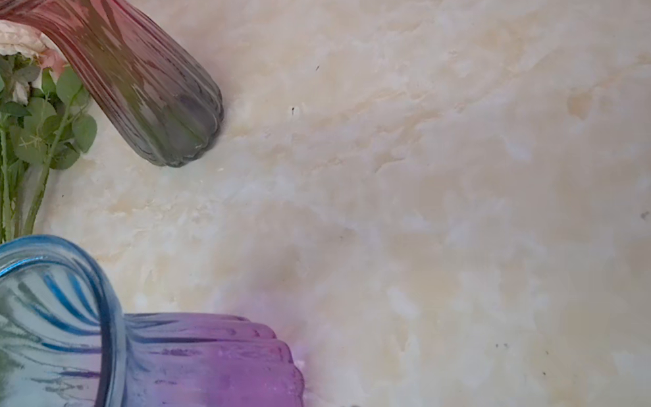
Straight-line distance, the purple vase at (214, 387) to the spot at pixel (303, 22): 354 mm.
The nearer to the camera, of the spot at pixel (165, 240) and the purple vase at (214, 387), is the purple vase at (214, 387).
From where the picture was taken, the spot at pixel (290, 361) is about 310 mm away.
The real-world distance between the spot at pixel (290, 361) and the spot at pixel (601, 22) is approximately 336 mm.
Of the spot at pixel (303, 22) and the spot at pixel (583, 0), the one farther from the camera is the spot at pixel (303, 22).
